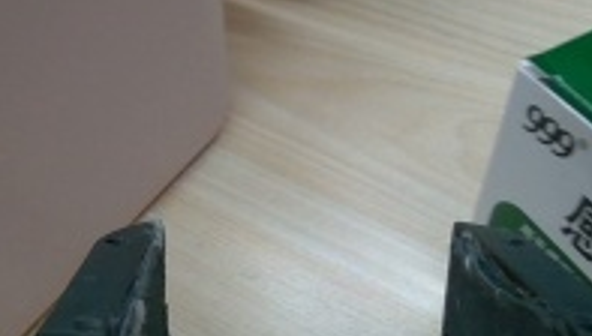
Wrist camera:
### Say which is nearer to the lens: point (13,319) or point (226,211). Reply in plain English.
Point (13,319) is in front.

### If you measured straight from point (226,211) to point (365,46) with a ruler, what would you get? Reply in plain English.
Approximately 9.0 centimeters.

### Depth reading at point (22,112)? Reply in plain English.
Roughly 13.4 centimeters from the viewpoint.

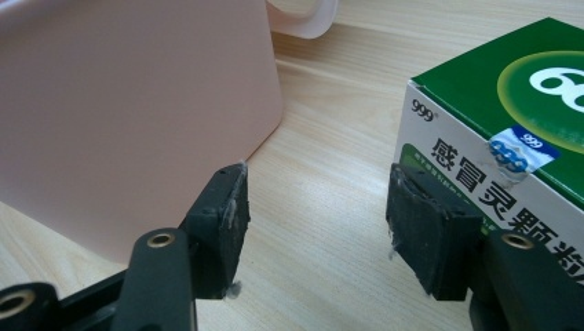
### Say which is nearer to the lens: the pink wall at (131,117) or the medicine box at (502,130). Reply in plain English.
The medicine box is in front.

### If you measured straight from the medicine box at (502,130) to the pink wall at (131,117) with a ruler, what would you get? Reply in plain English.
Approximately 13.4 centimeters.

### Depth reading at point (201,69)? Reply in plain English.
Roughly 13.9 centimeters from the viewpoint.

